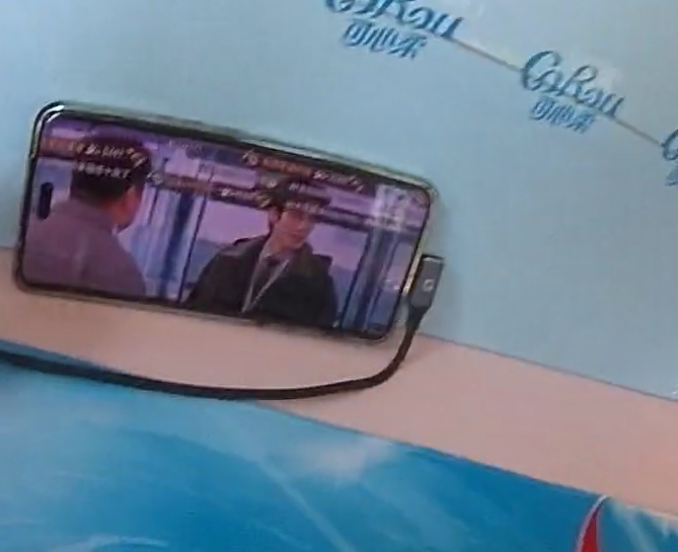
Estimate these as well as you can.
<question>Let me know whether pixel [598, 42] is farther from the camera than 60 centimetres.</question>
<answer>Nope</answer>
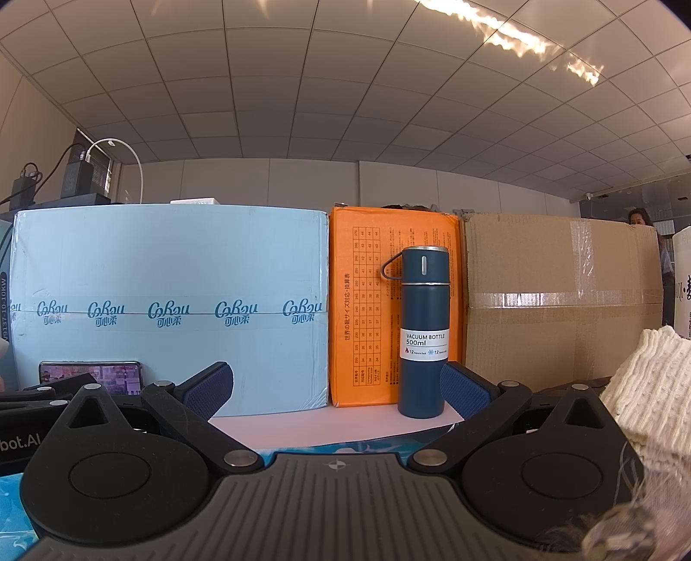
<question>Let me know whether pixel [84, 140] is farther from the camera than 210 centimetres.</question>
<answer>Yep</answer>
